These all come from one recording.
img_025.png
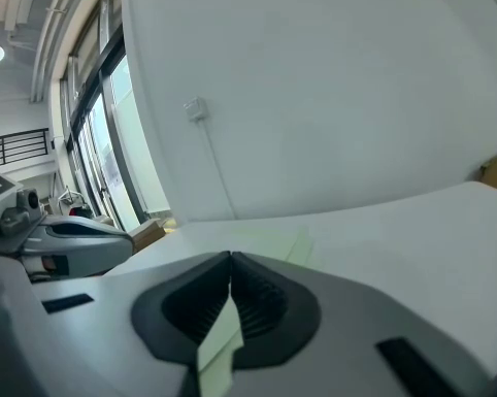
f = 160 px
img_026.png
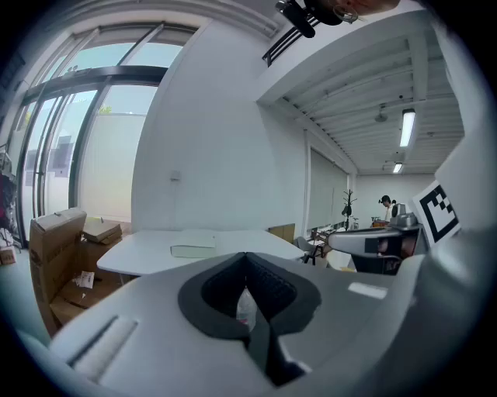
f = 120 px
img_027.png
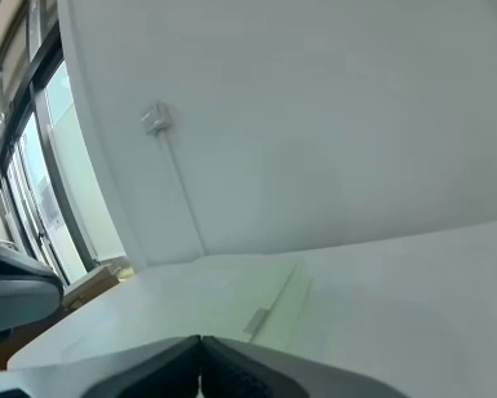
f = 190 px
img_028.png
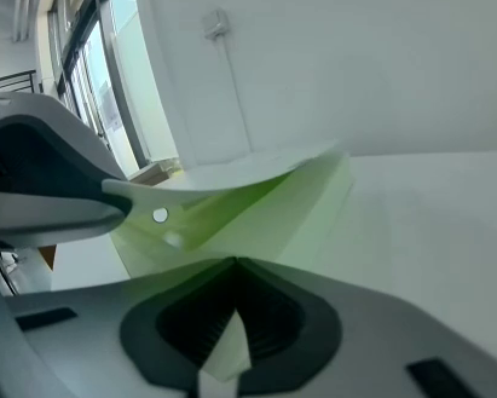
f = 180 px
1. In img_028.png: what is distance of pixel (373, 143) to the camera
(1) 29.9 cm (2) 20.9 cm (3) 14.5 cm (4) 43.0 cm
(4) 43.0 cm
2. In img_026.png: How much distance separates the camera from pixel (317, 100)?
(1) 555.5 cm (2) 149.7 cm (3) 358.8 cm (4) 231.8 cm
(2) 149.7 cm
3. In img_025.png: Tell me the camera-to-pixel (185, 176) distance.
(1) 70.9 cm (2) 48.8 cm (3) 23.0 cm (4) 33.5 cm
(1) 70.9 cm
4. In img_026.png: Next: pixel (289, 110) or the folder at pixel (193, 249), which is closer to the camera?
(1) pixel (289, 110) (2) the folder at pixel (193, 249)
(2) the folder at pixel (193, 249)
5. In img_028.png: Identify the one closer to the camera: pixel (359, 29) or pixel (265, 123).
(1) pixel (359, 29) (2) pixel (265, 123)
(1) pixel (359, 29)
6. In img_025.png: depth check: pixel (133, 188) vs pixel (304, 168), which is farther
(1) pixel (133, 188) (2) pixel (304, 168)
(1) pixel (133, 188)
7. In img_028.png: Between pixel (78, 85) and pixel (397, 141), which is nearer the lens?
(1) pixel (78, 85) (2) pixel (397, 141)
(2) pixel (397, 141)
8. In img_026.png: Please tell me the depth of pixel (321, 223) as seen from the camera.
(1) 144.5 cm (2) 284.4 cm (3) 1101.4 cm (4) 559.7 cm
(2) 284.4 cm
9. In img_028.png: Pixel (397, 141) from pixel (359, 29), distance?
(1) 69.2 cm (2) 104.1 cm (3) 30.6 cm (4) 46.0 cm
(3) 30.6 cm
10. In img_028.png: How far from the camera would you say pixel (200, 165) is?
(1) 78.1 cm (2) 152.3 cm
(1) 78.1 cm
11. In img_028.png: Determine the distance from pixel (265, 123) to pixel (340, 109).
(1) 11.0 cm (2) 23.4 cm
(2) 23.4 cm
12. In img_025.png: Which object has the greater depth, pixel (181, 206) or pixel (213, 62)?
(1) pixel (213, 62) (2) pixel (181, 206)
(2) pixel (181, 206)
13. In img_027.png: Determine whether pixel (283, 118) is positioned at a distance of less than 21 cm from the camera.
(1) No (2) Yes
(1) No
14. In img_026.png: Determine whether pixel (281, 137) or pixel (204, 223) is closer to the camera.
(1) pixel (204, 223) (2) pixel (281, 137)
(1) pixel (204, 223)
